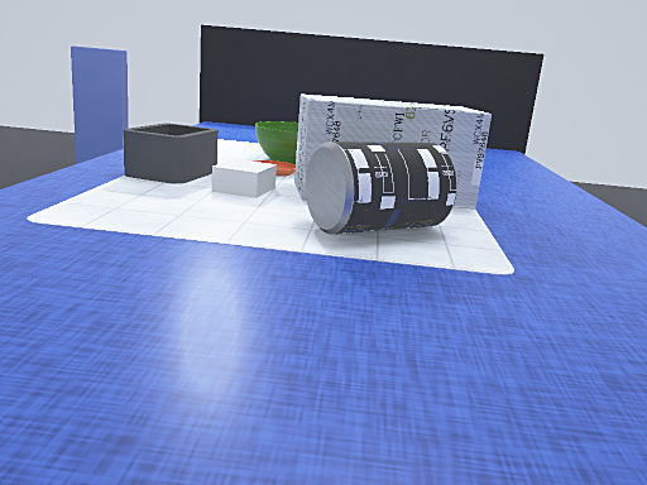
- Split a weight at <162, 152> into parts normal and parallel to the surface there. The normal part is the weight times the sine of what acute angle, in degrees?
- about 0°
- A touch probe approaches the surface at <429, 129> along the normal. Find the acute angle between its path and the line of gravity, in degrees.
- about 90°
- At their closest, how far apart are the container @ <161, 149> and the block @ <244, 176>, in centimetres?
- about 3.8 cm
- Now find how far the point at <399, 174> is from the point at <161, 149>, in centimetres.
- about 26.7 cm
